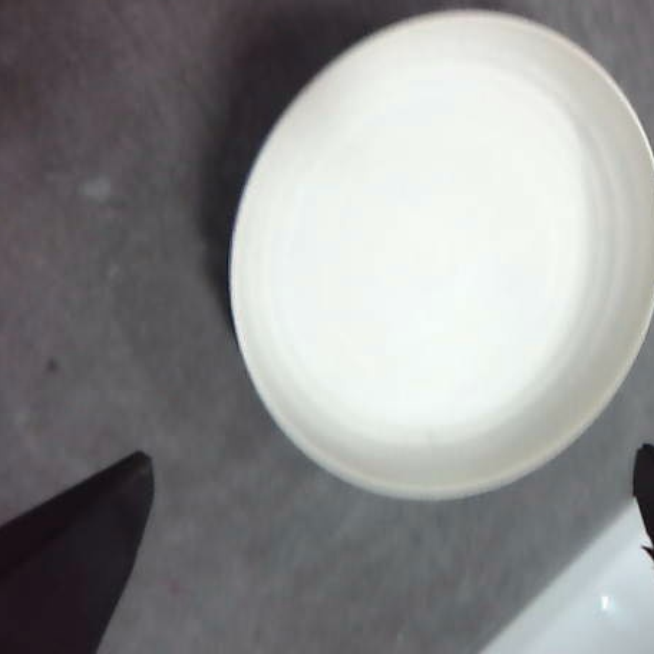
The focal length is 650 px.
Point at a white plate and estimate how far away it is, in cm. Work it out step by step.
Position in the image: (448, 256)
Edges: (446, 13), (446, 496)
Size in pixels = 496 - 13 = 483 px
Real size: about 20.2 cm
Depth = focal length * real size / size in pixels = 650 * 20.2 / 483 = 27.2 cm
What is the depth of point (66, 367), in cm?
24.6
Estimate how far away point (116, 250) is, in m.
0.24
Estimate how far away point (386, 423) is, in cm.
29.5
